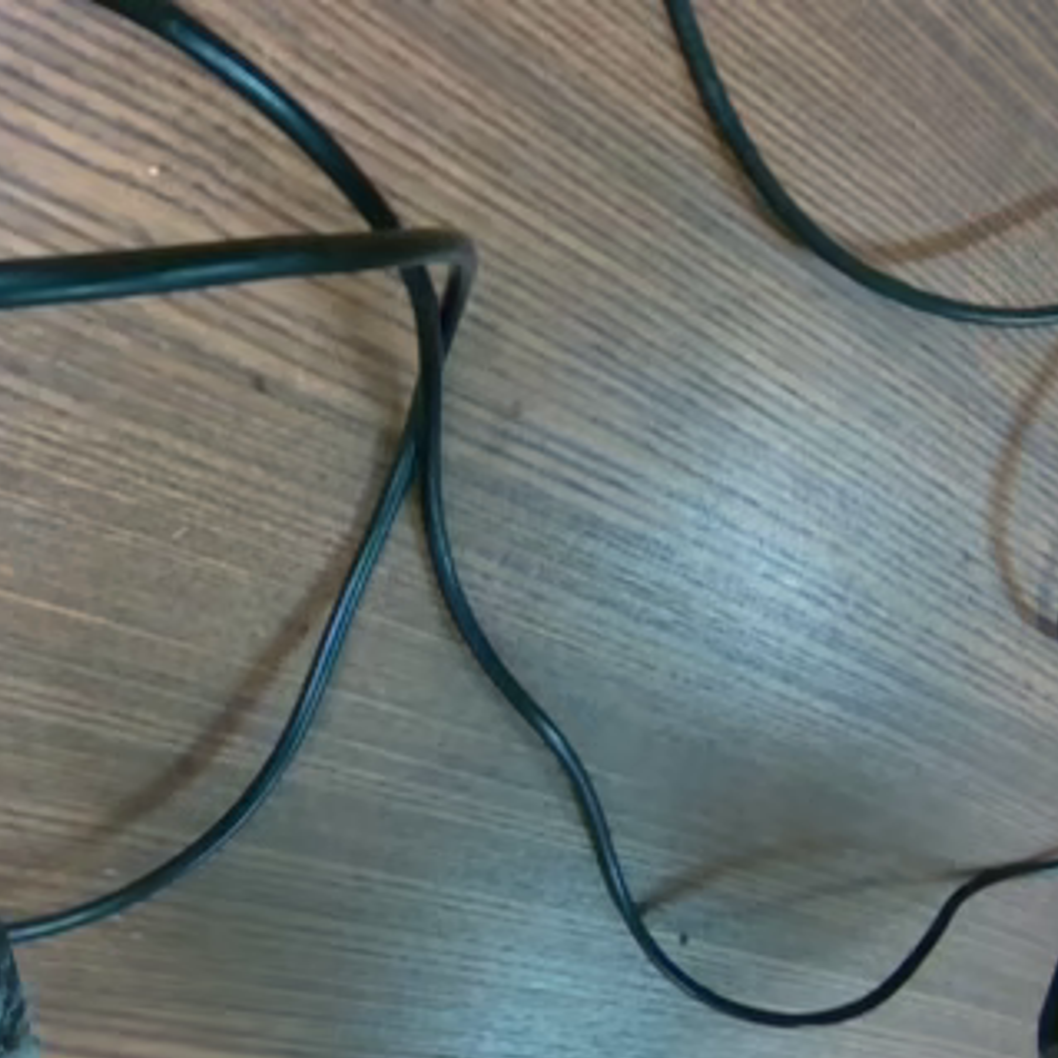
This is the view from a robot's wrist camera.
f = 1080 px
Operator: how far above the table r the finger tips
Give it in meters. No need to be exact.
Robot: 0.10 meters
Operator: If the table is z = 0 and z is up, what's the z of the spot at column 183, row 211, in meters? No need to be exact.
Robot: 0.00 meters
